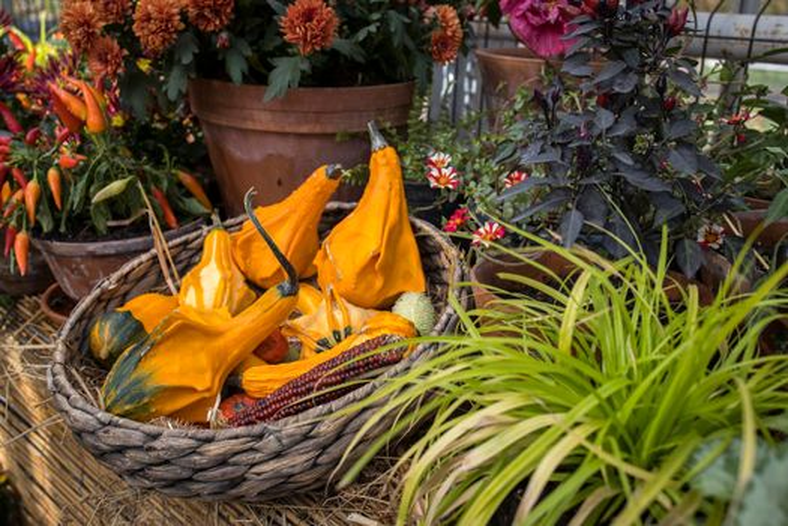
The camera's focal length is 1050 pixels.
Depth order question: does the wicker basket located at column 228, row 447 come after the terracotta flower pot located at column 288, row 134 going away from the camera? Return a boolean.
false
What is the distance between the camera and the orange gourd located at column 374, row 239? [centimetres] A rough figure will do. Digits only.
116
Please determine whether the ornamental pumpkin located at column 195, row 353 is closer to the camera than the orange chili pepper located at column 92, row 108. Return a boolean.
true
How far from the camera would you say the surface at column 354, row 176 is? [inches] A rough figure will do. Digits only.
53
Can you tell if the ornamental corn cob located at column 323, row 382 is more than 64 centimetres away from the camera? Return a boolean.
true
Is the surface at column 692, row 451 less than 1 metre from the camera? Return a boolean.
true
